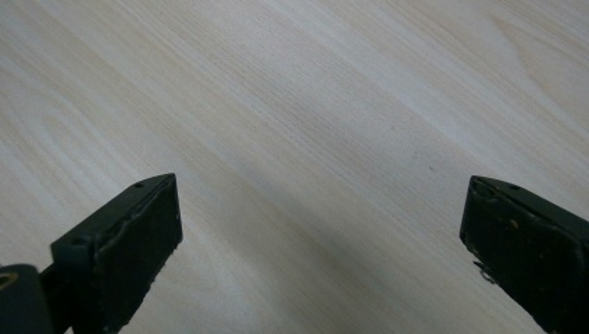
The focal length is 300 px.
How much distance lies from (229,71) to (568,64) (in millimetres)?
175

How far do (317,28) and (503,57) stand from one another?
3.87 inches

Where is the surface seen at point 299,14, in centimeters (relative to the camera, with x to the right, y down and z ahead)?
(0.3, -8.3, 16.4)

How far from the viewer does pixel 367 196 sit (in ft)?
0.478

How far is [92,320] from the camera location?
0.061 metres

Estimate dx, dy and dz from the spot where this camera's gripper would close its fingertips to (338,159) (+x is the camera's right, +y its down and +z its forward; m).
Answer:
(0.013, -0.010, 0.037)

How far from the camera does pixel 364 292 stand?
138mm

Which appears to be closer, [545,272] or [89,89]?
[545,272]

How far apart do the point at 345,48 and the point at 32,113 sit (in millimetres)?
169

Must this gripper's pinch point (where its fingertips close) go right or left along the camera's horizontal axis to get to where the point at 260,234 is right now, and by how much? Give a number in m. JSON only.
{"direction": "left", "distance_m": 0.025}

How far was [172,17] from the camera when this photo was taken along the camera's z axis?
0.166m

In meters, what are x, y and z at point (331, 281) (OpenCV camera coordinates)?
(0.017, 0.053, 0.139)

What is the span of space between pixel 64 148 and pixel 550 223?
0.197 m

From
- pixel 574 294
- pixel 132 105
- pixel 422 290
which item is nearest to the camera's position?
pixel 574 294

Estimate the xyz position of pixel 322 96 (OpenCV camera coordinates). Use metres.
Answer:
(0.015, -0.036, 0.155)

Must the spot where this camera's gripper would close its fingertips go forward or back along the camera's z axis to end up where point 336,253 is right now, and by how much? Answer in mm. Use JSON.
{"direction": "forward", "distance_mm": 29}

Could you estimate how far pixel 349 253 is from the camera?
5.56 inches

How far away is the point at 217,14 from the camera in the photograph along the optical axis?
0.166 meters

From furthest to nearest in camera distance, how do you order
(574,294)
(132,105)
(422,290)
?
(132,105) → (422,290) → (574,294)

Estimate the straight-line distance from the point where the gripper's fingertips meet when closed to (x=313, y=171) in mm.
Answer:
37

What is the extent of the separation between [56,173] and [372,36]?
7.05 inches

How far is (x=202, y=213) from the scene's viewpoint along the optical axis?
0.147 meters

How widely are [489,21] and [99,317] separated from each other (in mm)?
206

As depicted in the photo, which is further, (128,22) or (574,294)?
(128,22)

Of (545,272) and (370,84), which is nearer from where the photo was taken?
(545,272)

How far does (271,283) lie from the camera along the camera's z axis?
5.51 inches

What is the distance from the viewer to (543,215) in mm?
66
